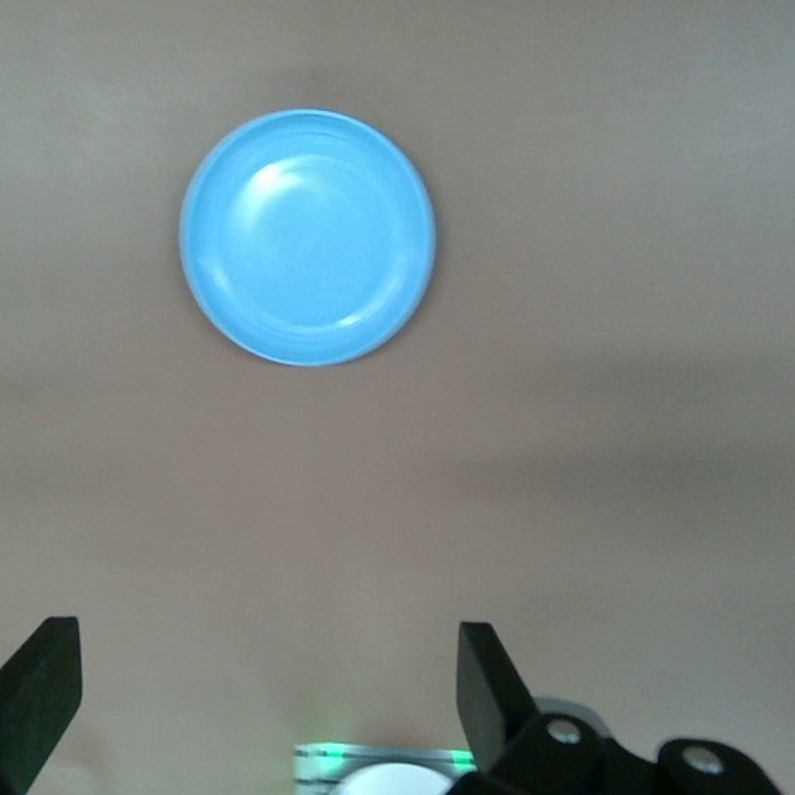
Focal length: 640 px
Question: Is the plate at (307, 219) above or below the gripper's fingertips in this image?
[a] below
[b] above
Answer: b

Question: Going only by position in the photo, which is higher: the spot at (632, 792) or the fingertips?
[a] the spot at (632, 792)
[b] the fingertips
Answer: b

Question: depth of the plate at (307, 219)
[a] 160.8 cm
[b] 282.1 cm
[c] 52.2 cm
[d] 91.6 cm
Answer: c

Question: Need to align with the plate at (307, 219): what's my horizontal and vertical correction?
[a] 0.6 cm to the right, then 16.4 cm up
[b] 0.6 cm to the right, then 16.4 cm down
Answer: a

